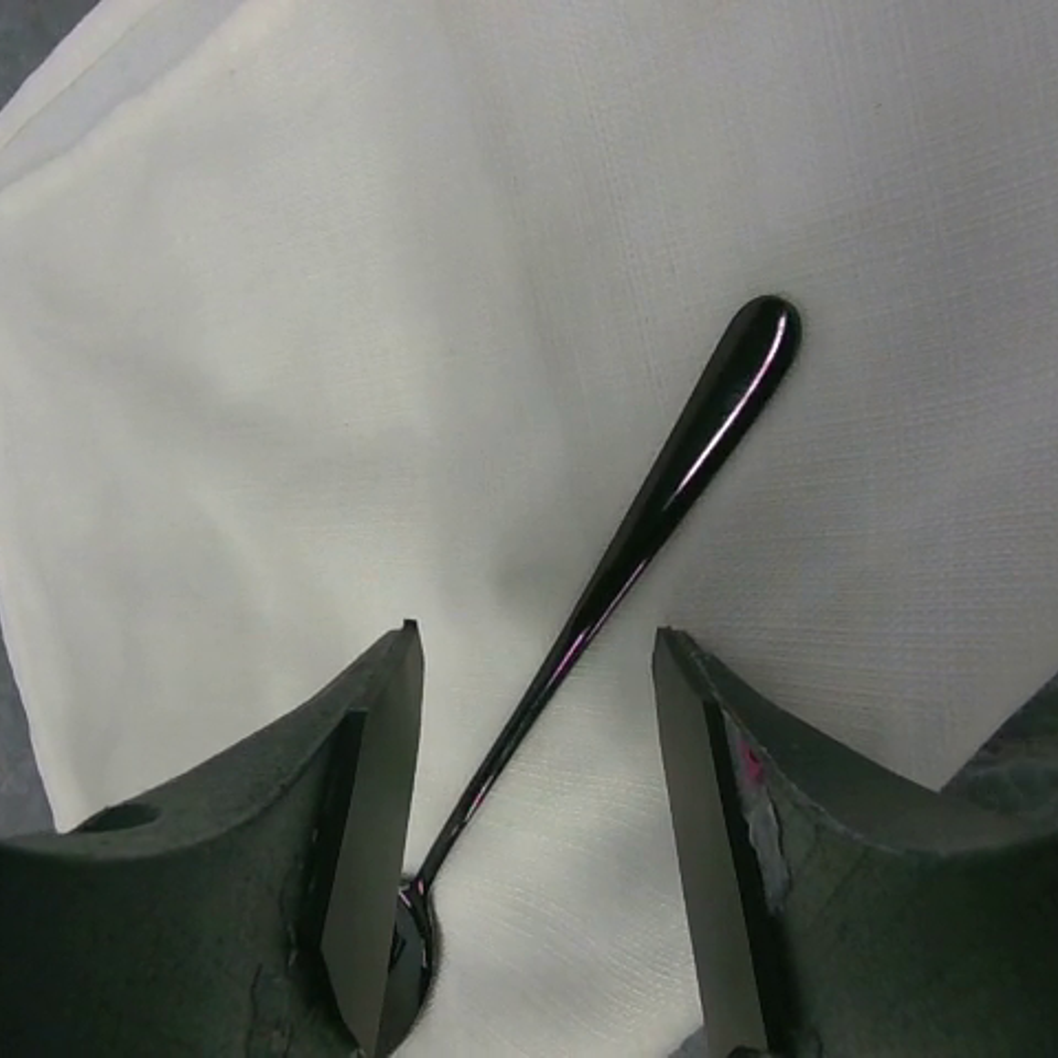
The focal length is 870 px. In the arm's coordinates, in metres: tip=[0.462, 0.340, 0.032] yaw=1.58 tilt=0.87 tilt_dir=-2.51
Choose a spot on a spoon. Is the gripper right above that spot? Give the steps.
Spoon: pixel (754, 353)
Going straight down, the gripper lands at: (589, 627)
Offset right in the image ≈ 0.031 m
Offset up in the image ≈ 0.050 m
Image right, in the arm's axes = (cos(yaw), sin(yaw)) = (cos(1.58), sin(1.58)) = (-0.009, 1.000)
Image up, in the arm's axes = (-sin(yaw), cos(yaw)) = (-1.000, -0.009)
Move = offset right * image right + offset up * image up = 0.031 * (-0.009, 1.000) + 0.050 * (-1.000, -0.009) = (-0.050, 0.031) m
New position = tip + move = (0.462, 0.340) + (-0.050, 0.031) = (0.412, 0.371) m
Distance to move = sqrt((-0.050)^2 + 0.031^2) = 0.059 m
Lined up (within 0.02 m)? 0.059 >= 0.02, so no
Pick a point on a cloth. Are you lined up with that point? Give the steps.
Cloth: pixel (322, 309)
Going straight down, the gripper lands at: (589, 627)
Offset right in the image ≈ -0.066 m
Offset up in the image ≈ 0.060 m
Image right, in the arm's axes = (cos(yaw), sin(yaw)) = (cos(1.58), sin(1.58)) = (-0.009, 1.000)
Image up, in the arm's axes = (-sin(yaw), cos(yaw)) = (-1.000, -0.009)
Move = offset right * image right + offset up * image up = -0.066 * (-0.009, 1.000) + 0.060 * (-1.000, -0.009) = (-0.059, -0.067) m
New position = tip + move = (0.462, 0.340) + (-0.059, -0.067) = (0.403, 0.273) m
Distance to move = sqrt((-0.059)^2 + (-0.067)^2) = 0.089 m
Lined up (within 0.02 m)? 0.089 >= 0.02, so no
